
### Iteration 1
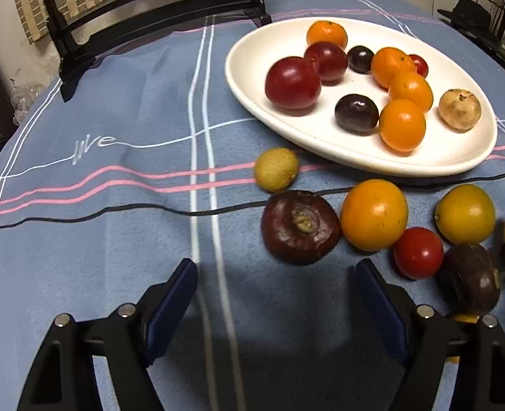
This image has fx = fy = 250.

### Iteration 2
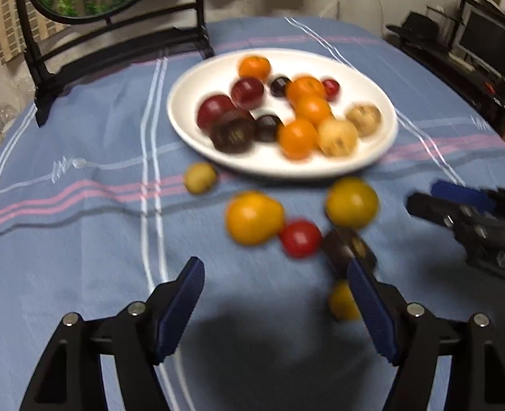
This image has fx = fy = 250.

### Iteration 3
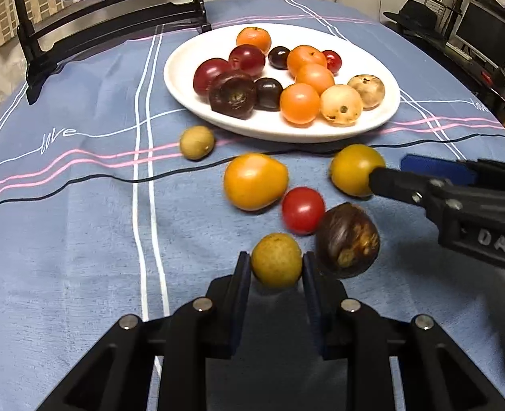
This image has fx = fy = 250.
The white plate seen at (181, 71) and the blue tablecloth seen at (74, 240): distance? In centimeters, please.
Roughly 19.6 centimeters
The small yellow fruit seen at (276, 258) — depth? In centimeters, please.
Roughly 11.1 centimeters
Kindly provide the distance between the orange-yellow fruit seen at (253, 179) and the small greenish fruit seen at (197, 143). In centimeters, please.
Roughly 6.2 centimeters
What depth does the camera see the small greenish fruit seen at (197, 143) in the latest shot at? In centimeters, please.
Roughly 17.9 centimeters
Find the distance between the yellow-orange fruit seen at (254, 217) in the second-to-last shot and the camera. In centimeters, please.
Roughly 16.1 centimeters
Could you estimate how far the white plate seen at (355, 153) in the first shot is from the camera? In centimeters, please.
Roughly 11.8 centimeters
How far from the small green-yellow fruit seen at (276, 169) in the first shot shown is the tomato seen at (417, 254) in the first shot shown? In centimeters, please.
Roughly 9.0 centimeters
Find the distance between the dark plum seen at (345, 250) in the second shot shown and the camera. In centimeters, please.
Roughly 13.6 centimeters
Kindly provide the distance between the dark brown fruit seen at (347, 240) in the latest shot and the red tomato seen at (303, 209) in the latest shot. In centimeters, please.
Roughly 3.4 centimeters
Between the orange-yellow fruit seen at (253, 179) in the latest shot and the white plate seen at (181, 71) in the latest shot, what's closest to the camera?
The orange-yellow fruit
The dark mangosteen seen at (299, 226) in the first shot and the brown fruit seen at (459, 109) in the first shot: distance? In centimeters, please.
Roughly 16.8 centimeters
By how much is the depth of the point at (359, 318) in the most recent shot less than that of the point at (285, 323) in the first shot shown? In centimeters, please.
4.6 centimeters
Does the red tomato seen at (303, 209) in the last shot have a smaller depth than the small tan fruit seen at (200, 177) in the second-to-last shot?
Yes
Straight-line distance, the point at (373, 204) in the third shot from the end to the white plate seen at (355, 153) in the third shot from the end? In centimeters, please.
Roughly 3.0 centimeters
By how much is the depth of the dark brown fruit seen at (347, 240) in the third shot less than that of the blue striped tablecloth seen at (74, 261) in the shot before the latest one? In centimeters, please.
4.4 centimeters
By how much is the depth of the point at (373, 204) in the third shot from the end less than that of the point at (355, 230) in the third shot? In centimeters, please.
2.0 centimeters
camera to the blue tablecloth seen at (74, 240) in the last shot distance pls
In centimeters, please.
Roughly 14.8 centimeters
